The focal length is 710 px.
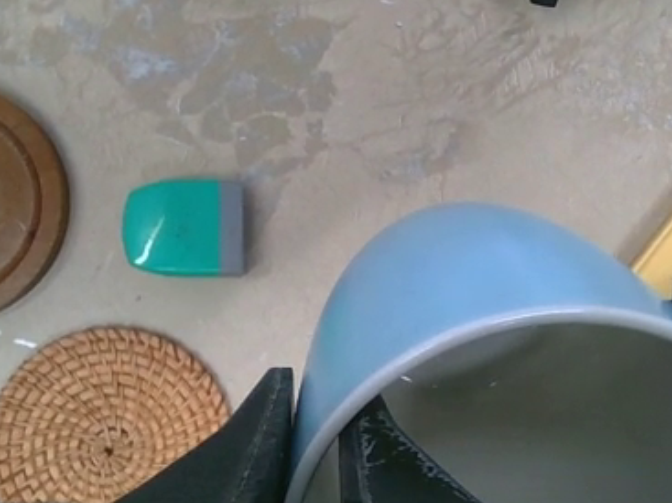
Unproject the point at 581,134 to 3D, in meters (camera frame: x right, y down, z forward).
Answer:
(0.125, -0.060, 0.359)

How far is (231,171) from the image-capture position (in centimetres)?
33.9

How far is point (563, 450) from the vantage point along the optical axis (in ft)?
0.51

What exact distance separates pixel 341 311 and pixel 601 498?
0.07 m

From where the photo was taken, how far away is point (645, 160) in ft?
1.19

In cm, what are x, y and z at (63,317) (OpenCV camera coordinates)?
(-12.4, 3.0, 32.7)

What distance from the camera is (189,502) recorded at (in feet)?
0.26

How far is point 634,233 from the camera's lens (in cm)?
35.9

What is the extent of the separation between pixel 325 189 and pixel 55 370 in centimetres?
14.8

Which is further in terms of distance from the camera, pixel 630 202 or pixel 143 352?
pixel 630 202

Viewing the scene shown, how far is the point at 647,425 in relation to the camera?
0.455 ft

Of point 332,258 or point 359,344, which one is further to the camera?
point 332,258

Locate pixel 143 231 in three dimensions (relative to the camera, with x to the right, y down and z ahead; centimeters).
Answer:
(-8.3, -0.9, 31.3)

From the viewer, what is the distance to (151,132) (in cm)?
33.6

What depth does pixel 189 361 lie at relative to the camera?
327 millimetres

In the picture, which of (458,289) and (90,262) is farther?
(90,262)

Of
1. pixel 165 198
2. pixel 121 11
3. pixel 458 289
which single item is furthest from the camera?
pixel 121 11

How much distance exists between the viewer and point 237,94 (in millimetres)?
341

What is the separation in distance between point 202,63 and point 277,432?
0.27 m

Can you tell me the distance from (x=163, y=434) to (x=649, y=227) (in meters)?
0.26

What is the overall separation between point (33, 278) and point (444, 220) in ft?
0.76

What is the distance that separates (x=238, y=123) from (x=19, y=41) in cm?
10.6

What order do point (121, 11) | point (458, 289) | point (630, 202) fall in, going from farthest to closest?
point (630, 202), point (121, 11), point (458, 289)
